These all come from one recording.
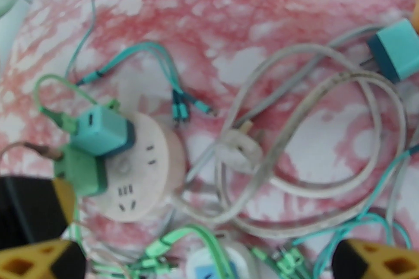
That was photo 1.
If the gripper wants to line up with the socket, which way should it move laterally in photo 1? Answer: Left.
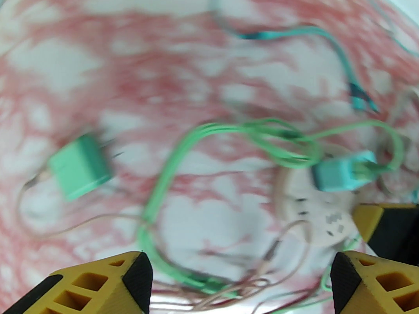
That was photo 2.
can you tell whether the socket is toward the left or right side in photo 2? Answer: Right.
